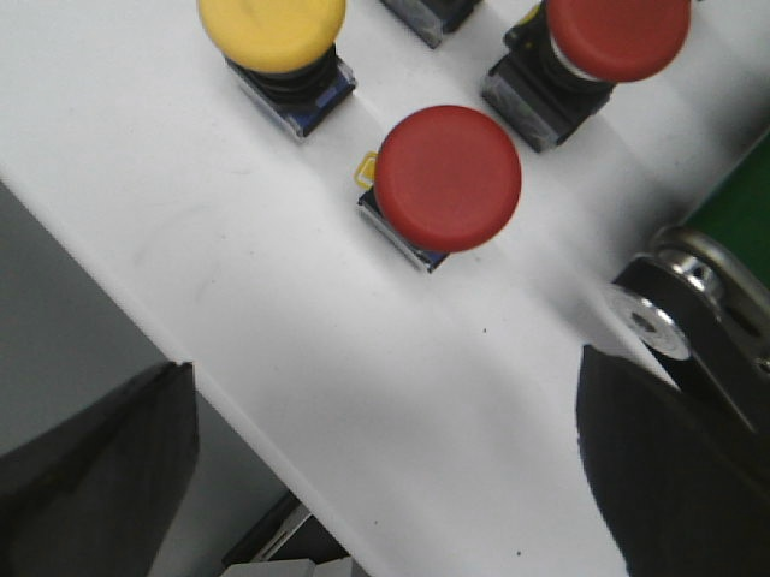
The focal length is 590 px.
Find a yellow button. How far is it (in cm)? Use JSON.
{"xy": [271, 36], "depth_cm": 15.1}
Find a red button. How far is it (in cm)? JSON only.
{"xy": [448, 180], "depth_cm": 15.3}
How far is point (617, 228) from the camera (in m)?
0.228
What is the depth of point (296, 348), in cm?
21.8
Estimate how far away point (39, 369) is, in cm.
88.5
